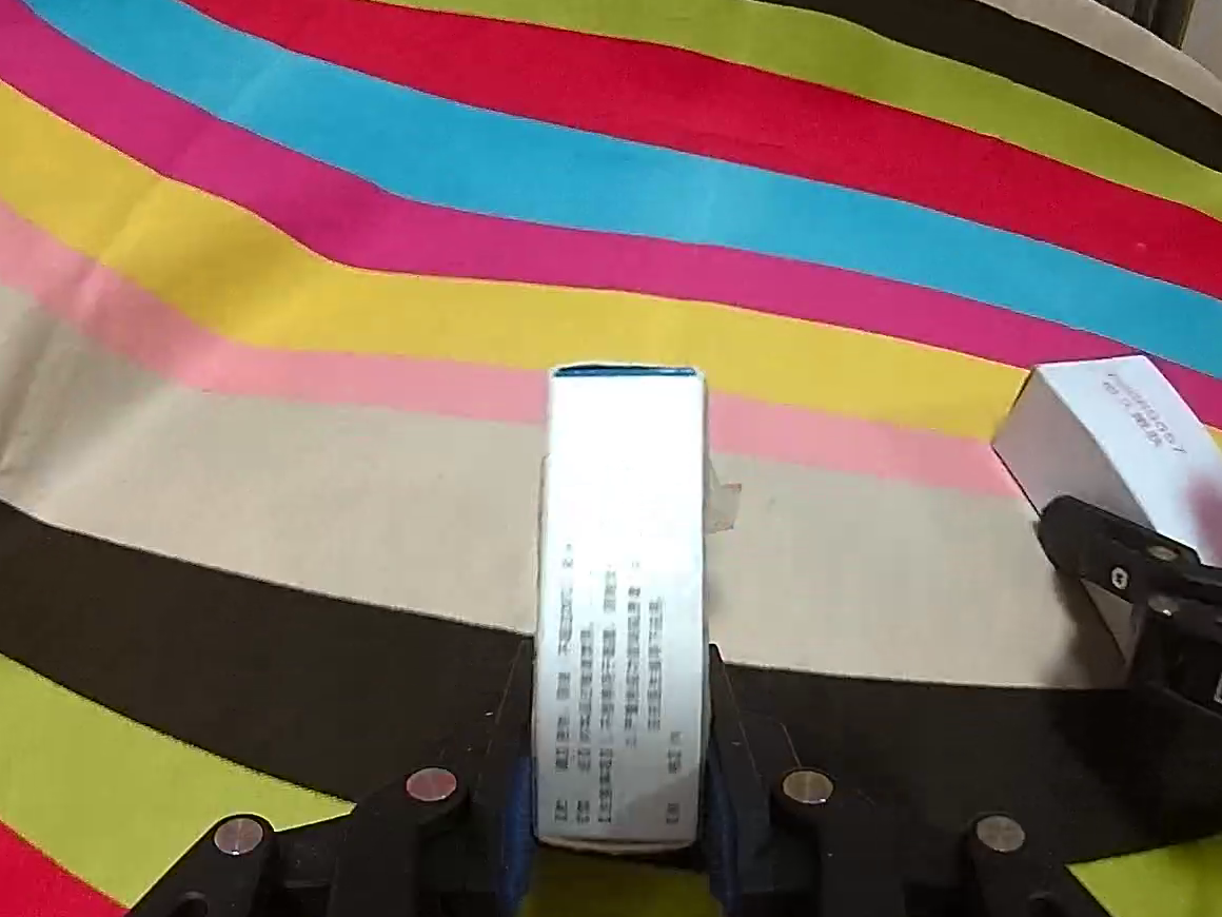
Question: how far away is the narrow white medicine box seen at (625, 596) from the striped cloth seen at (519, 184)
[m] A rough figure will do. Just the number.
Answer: 0.21

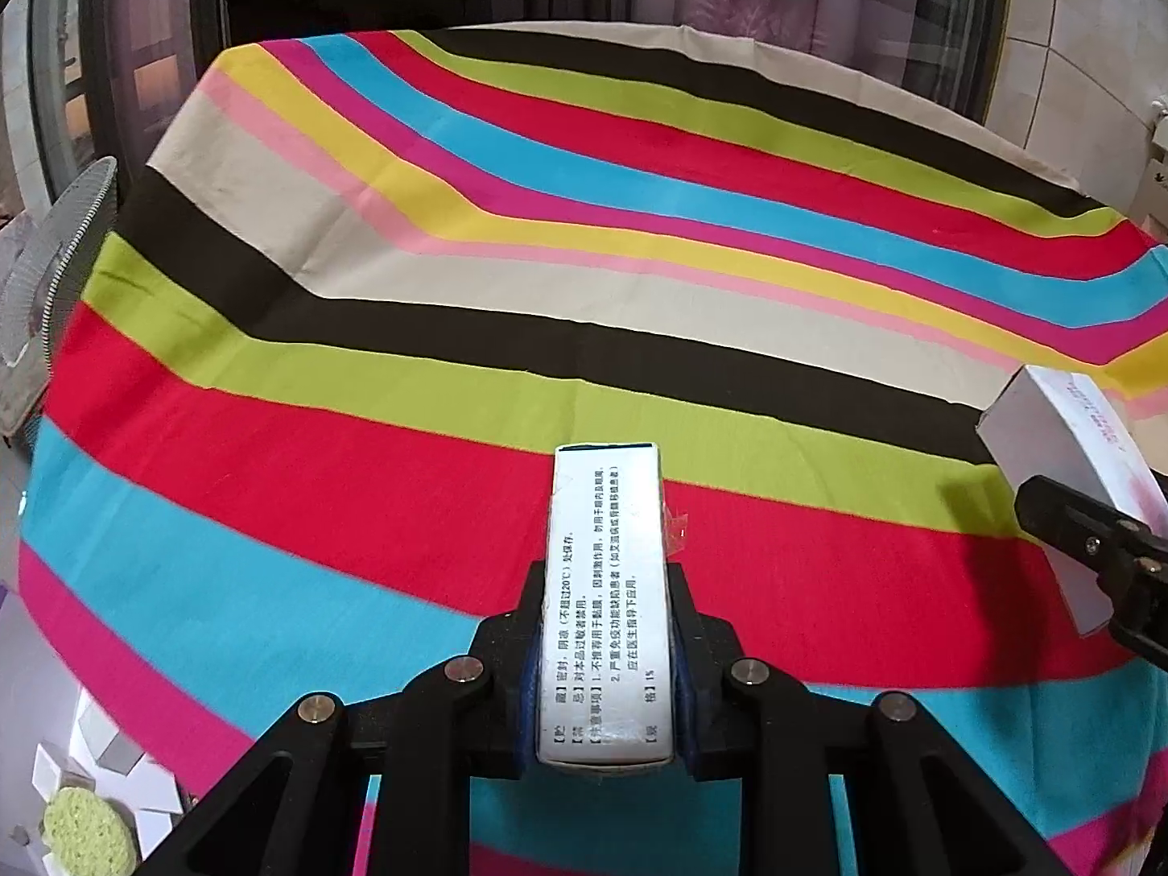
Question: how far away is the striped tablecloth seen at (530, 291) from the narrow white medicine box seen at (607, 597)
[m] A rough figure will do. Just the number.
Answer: 0.20

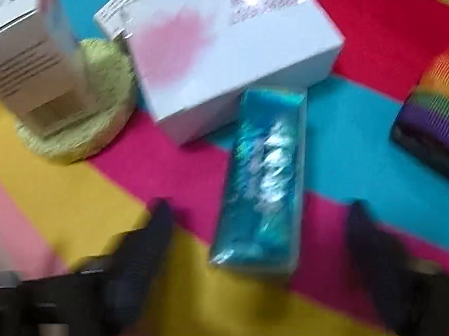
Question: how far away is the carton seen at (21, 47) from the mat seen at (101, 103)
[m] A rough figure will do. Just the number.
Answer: 0.05

